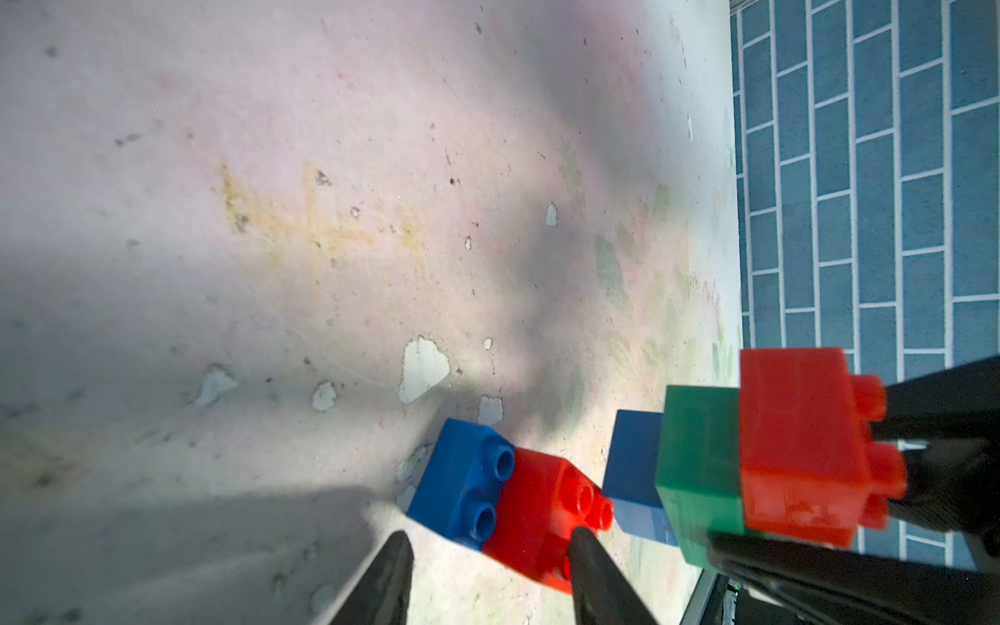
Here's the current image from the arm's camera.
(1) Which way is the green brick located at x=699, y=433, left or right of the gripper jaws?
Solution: For the green brick located at x=699, y=433, it's right.
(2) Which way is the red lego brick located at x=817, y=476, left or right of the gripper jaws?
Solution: For the red lego brick located at x=817, y=476, it's right.
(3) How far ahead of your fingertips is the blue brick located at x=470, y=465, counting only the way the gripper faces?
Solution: I'd say 11 millimetres.
